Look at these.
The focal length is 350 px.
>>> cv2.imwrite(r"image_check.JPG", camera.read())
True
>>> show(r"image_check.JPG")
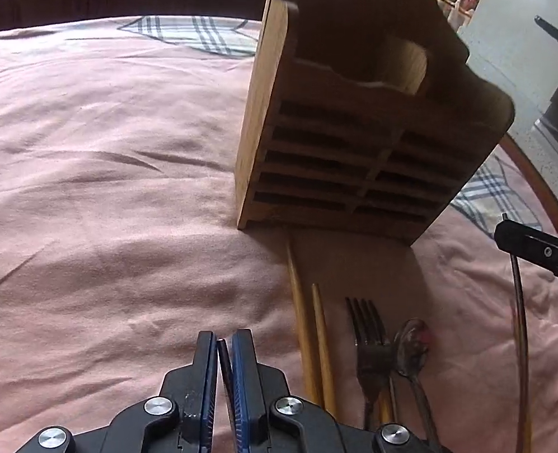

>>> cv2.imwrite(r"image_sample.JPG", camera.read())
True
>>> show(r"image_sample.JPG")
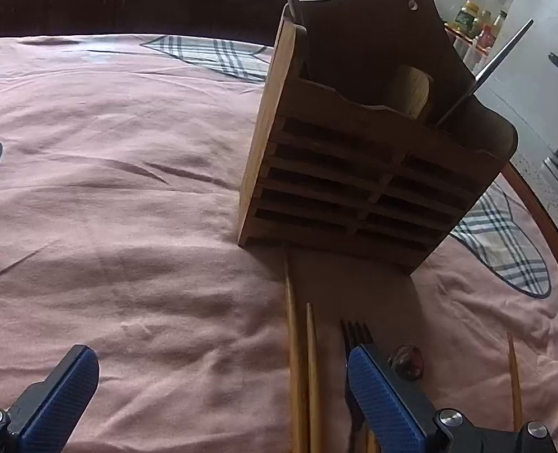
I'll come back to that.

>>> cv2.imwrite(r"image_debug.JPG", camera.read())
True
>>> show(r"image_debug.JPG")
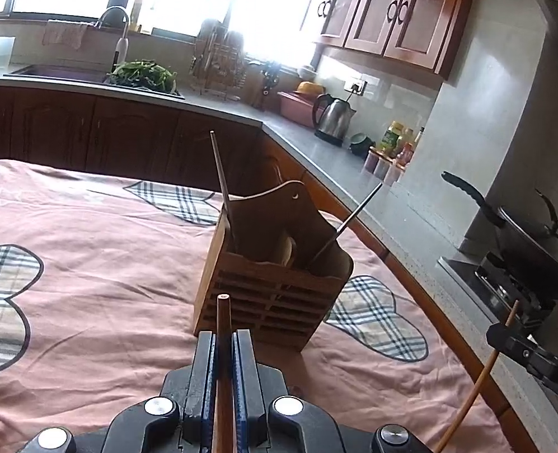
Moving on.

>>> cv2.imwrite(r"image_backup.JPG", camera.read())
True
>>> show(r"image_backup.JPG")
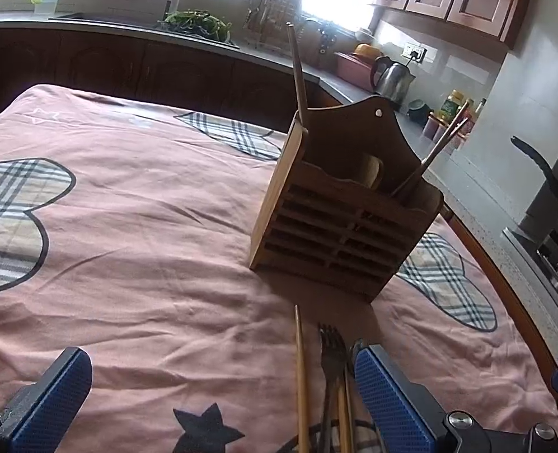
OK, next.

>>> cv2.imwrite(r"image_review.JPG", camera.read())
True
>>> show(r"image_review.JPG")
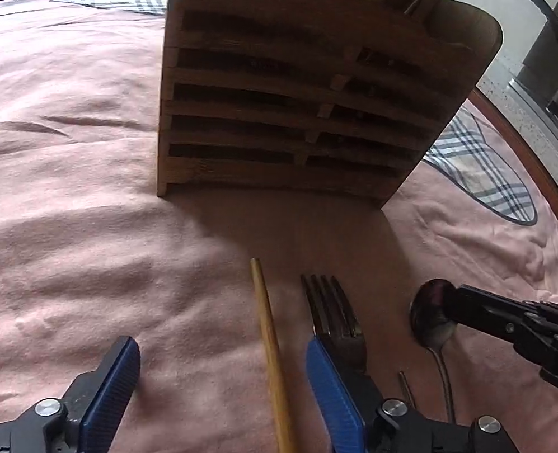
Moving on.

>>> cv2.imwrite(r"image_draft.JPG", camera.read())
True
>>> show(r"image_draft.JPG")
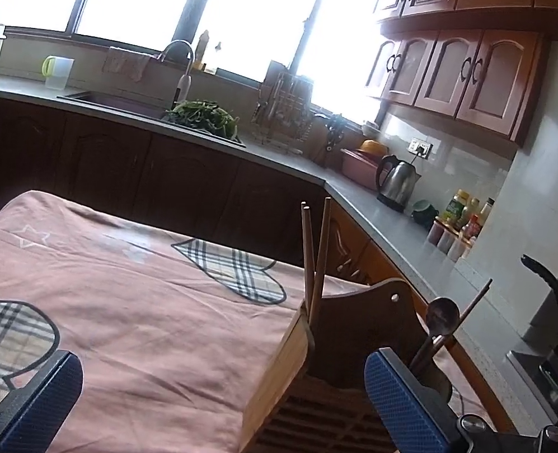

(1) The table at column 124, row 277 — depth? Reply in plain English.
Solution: The camera depth at the table at column 124, row 277 is 41.1 centimeters.
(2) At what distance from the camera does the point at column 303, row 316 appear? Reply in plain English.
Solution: Along the camera's viewing axis, the point at column 303, row 316 is 26.6 centimeters out.
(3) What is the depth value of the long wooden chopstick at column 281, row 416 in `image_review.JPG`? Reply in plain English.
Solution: The long wooden chopstick at column 281, row 416 in `image_review.JPG` sits 11.6 centimeters from the camera.
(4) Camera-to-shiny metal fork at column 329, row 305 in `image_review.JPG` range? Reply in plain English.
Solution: The range from the camera to the shiny metal fork at column 329, row 305 in `image_review.JPG` is 15.6 centimeters.
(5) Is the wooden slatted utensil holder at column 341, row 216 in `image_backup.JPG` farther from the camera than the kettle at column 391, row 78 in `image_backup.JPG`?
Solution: No.
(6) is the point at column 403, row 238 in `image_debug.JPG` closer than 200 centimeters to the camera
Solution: Yes.
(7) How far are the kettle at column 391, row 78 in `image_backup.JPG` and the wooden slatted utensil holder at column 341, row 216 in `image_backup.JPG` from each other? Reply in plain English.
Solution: distance from the kettle at column 391, row 78 in `image_backup.JPG` to the wooden slatted utensil holder at column 341, row 216 in `image_backup.JPG` is roughly 142.8 centimeters
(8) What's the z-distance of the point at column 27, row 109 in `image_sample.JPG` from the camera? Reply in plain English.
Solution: Along the camera's viewing axis, the point at column 27, row 109 in `image_sample.JPG` is 25.1 centimeters out.
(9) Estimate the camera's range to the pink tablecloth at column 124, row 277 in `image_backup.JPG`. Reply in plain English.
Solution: The pink tablecloth at column 124, row 277 in `image_backup.JPG` is at a depth of 25.0 centimeters.
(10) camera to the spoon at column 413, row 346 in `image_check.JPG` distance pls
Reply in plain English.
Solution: From where the picture was taken, the spoon at column 413, row 346 in `image_check.JPG` is about 18.6 centimeters away.
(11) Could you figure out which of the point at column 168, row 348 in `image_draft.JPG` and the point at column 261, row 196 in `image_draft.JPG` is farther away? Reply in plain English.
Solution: Depth comparison of the point at column 168, row 348 in `image_draft.JPG` and the point at column 261, row 196 in `image_draft.JPG`: the farther is the point at column 261, row 196 in `image_draft.JPG`.
